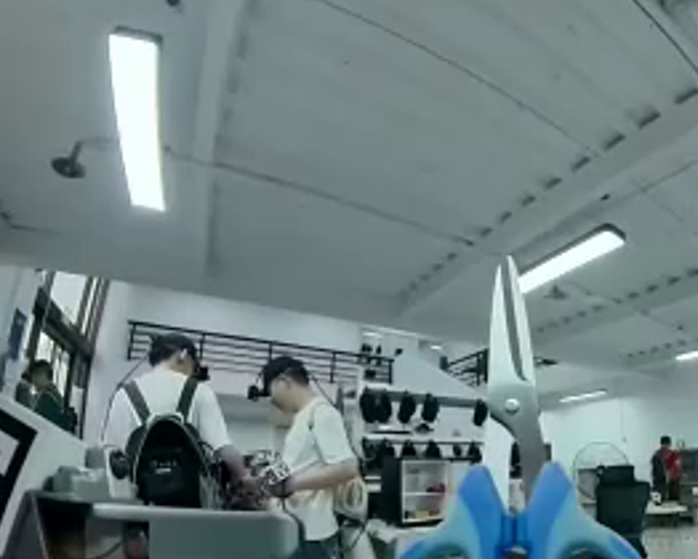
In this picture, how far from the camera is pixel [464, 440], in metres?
About 3.280 m
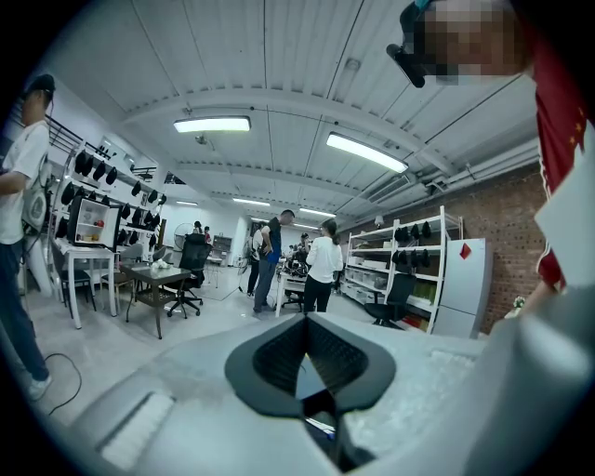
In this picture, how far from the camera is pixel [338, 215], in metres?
About 4.566 m
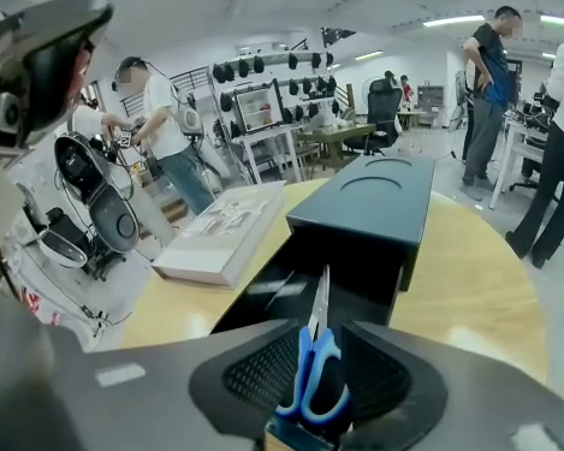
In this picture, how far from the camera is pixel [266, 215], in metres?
About 0.327 m
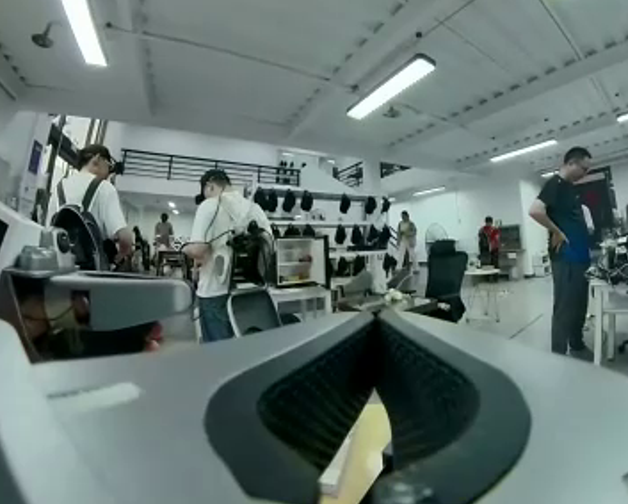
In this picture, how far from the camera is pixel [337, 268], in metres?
About 3.422 m
